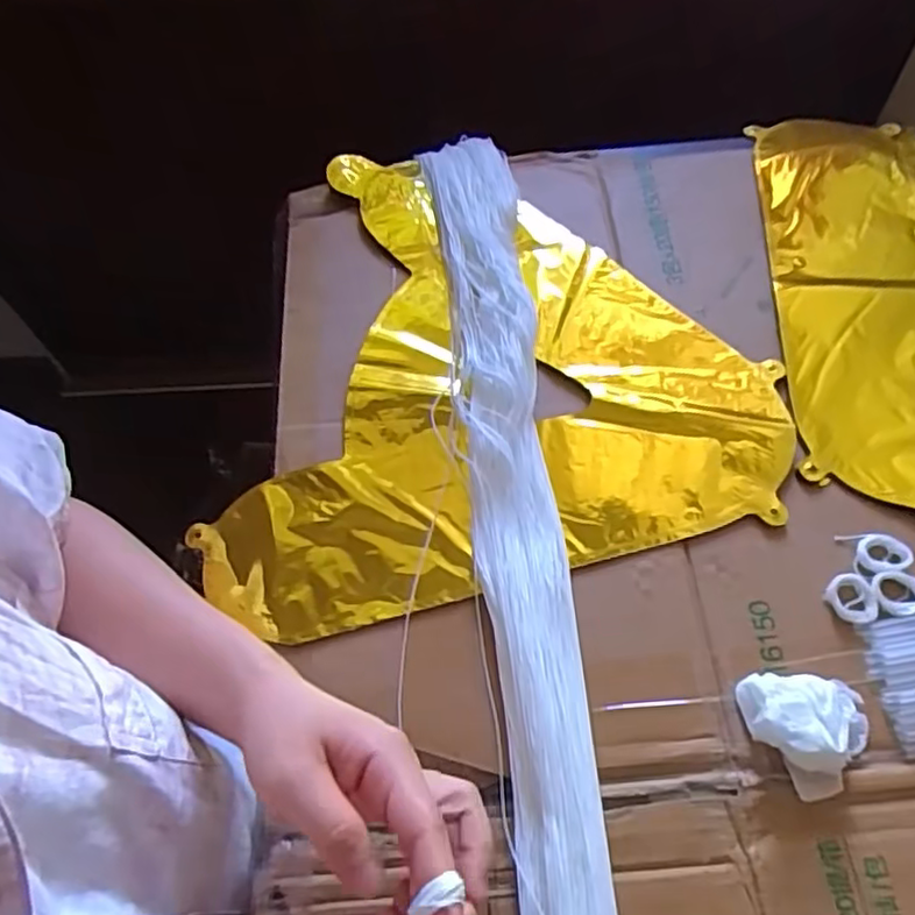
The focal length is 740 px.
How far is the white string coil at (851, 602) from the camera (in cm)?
42.0
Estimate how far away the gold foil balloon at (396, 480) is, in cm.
48.9
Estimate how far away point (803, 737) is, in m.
0.363
